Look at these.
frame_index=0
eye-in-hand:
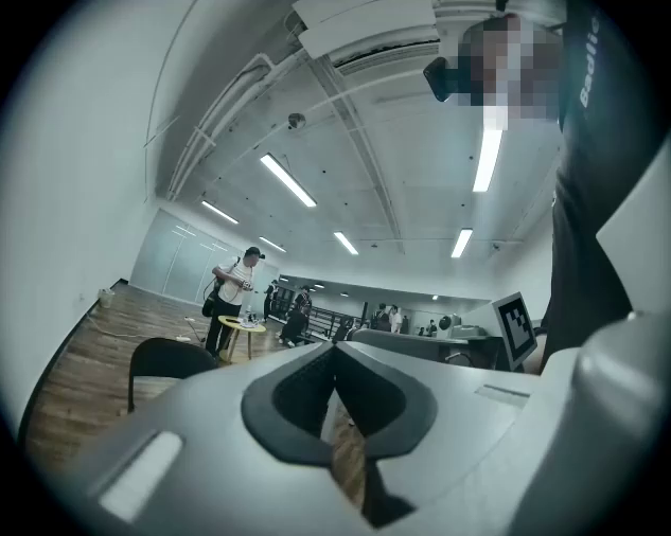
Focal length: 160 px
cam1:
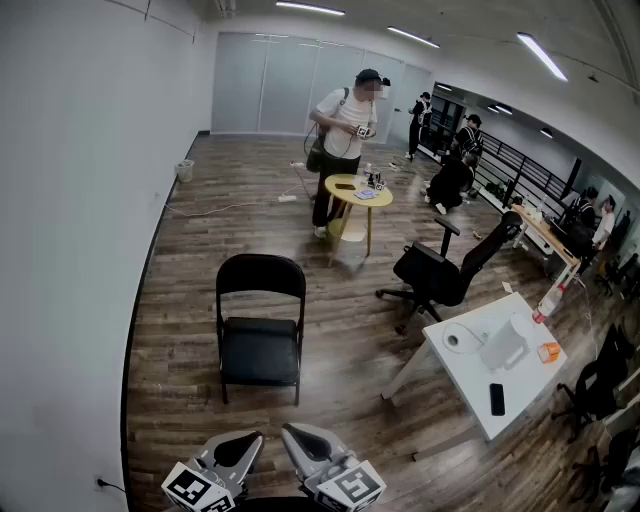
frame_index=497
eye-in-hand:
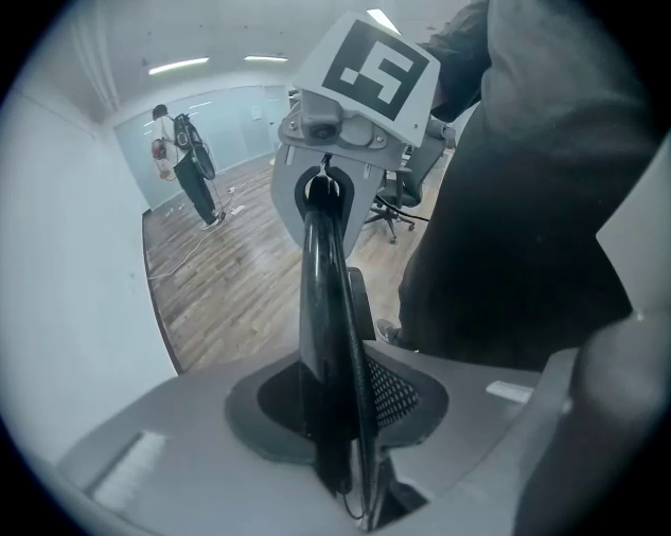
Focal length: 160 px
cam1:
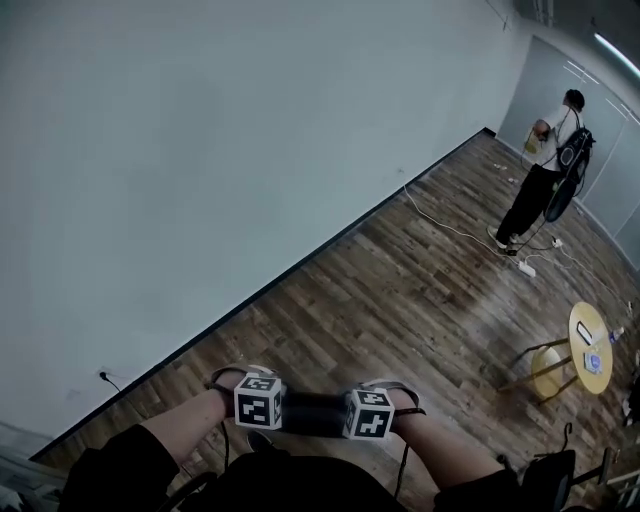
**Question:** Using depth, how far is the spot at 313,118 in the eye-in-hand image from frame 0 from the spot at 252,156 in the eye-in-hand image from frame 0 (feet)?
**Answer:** Looks like 5.2 ft.

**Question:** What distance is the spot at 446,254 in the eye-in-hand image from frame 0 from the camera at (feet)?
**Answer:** Looks like 13.3 ft.

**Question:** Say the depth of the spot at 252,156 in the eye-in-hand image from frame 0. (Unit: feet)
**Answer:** 8.5 ft, roughly.

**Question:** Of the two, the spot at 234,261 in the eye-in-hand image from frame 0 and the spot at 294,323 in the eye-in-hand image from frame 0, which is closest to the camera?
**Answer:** I'd say the spot at 234,261 in the eye-in-hand image from frame 0.

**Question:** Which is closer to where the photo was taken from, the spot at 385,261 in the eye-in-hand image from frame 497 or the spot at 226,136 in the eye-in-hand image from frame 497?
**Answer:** Going with the spot at 385,261 in the eye-in-hand image from frame 497.

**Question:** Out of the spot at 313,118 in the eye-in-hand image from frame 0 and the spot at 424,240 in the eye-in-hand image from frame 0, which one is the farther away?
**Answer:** The farther one is the spot at 424,240 in the eye-in-hand image from frame 0.

